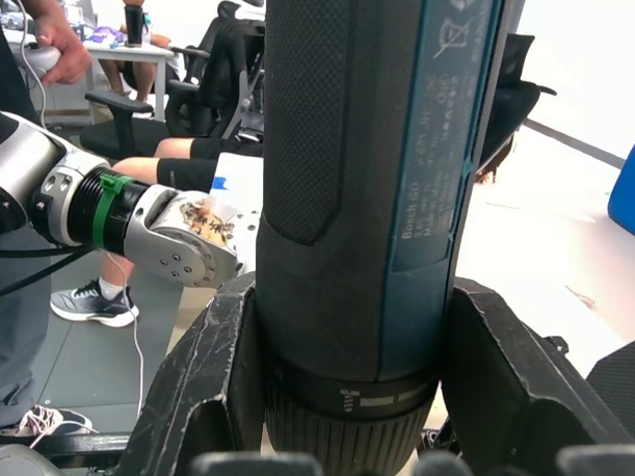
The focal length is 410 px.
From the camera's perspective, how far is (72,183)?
26.4 cm

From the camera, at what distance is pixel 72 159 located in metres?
0.276

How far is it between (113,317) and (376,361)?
56.56 inches

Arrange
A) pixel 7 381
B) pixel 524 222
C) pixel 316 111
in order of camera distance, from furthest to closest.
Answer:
pixel 7 381 → pixel 524 222 → pixel 316 111

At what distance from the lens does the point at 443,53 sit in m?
0.054

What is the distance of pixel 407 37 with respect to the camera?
5.2cm

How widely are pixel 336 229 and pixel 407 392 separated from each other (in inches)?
1.40

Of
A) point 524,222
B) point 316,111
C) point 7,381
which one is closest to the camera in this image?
point 316,111

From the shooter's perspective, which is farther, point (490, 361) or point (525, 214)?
point (525, 214)

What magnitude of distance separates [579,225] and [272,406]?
27.58 inches

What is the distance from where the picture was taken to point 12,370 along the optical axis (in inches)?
31.67

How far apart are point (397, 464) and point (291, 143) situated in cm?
7.2

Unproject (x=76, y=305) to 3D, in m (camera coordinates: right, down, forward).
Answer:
(-0.784, 0.218, 1.323)

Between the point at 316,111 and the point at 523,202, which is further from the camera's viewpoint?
the point at 523,202

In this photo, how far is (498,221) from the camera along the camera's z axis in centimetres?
59.7

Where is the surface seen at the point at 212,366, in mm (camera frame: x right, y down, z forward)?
(-16, 19, 61)

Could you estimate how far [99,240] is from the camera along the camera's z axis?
275 mm

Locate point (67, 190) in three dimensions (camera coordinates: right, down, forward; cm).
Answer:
(-16.2, -3.1, 26.3)

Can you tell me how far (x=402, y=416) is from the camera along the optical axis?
7.7 cm

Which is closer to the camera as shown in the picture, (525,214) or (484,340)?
(484,340)

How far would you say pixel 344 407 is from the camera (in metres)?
0.074

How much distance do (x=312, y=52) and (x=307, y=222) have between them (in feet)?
0.079

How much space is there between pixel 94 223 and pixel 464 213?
26.7 centimetres
